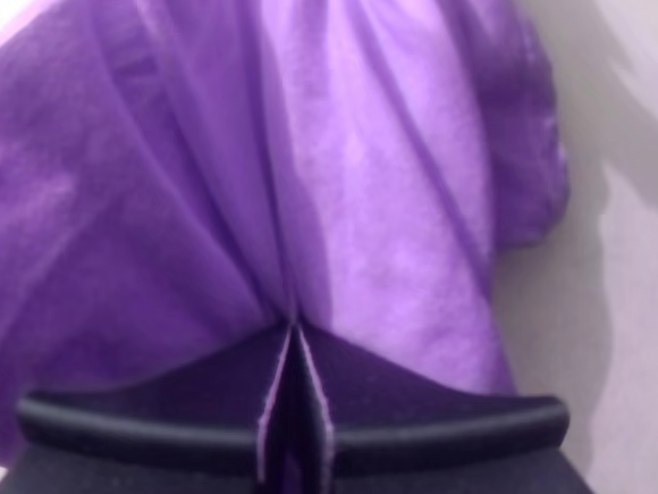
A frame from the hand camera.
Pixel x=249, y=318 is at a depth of 9.4 centimetres.
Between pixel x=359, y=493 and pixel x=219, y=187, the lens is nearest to pixel x=359, y=493.
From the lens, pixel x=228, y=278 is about 9.1 centimetres away.
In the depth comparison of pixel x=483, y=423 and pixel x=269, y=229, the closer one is pixel x=483, y=423.
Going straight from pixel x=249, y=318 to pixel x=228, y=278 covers 1.1 centimetres.
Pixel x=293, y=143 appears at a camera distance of 9.6 centimetres.
